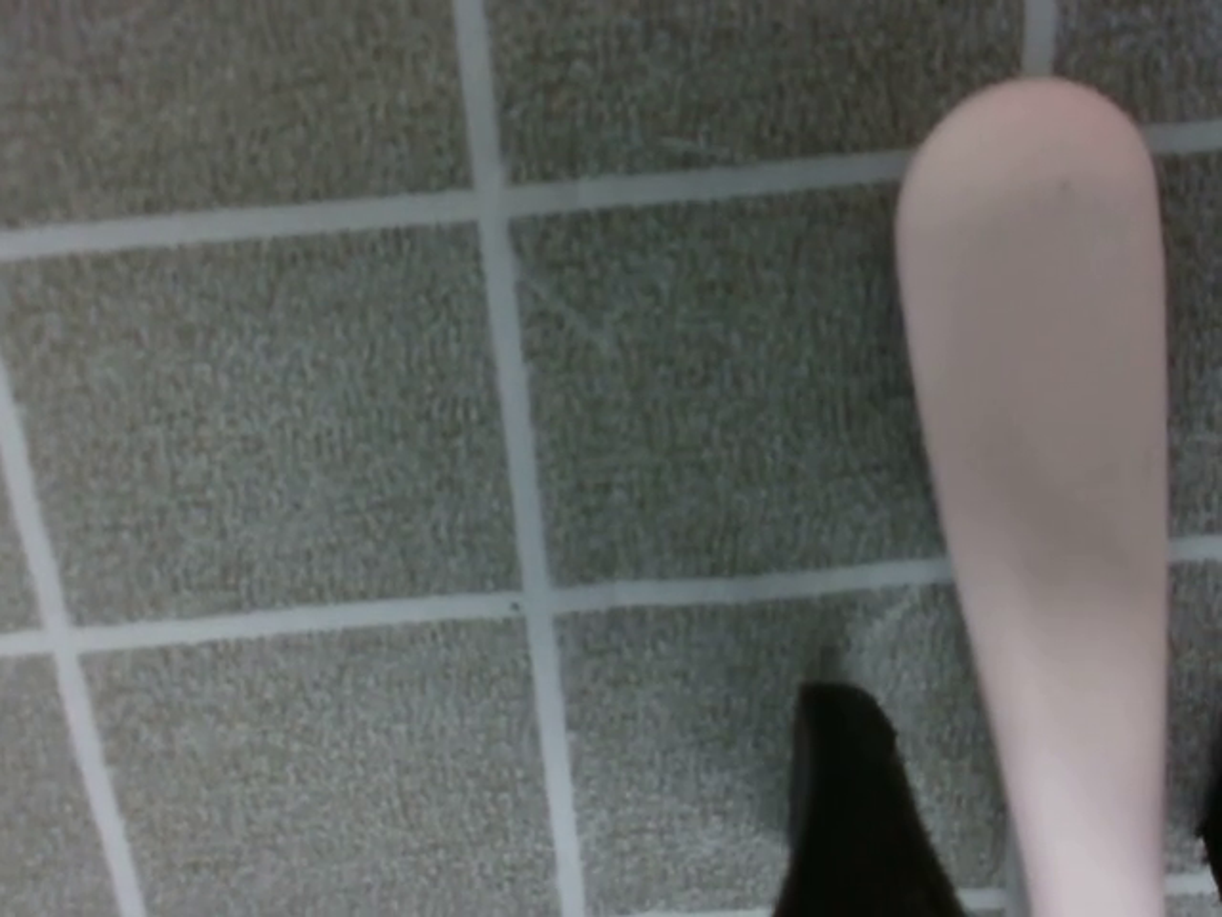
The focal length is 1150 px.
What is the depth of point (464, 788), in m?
0.130
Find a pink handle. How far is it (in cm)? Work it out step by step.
Pixel: (1041, 478)
Endpoints: (939, 505), (1168, 493)
Size in the image = sqrt((1168 - 939)**2 + (505 - 493)**2) = 229 px
Physical size ~ 2.0 cm
Distance = focal length * physical size / size in the image = 1150 * 2.0 / 229 = 10.0 cm
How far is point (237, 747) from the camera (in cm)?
12.8
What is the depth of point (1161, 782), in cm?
11.5
